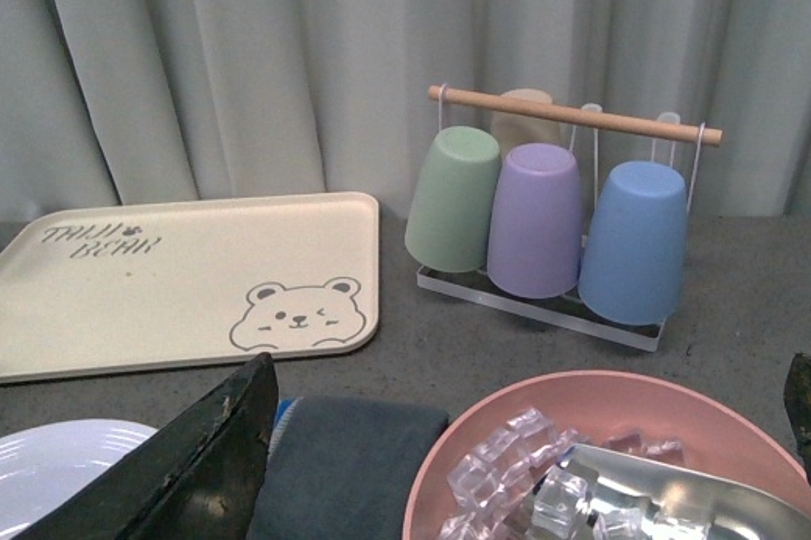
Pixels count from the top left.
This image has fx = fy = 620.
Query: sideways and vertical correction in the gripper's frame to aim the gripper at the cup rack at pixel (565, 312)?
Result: Go 7.6 cm to the right and 26.1 cm down.
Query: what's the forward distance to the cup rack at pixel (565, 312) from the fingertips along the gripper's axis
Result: 35.5 cm in the pointing direction.
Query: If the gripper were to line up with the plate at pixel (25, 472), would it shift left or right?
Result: Looks like left.
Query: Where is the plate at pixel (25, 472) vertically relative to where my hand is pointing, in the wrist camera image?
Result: Moving 27.1 cm down aligns it.
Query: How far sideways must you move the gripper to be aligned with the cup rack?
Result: That's 7.6 cm to the right.
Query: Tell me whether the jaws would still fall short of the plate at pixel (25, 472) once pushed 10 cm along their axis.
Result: Yes
